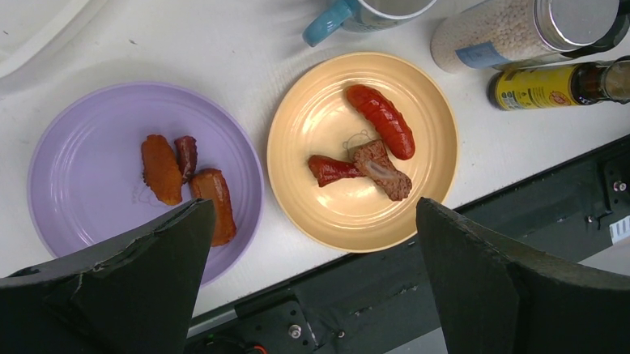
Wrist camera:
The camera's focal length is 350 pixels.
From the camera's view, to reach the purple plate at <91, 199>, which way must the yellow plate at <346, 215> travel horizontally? left
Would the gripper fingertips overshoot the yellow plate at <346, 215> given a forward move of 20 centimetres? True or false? true
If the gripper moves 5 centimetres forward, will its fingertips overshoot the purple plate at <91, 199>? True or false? false
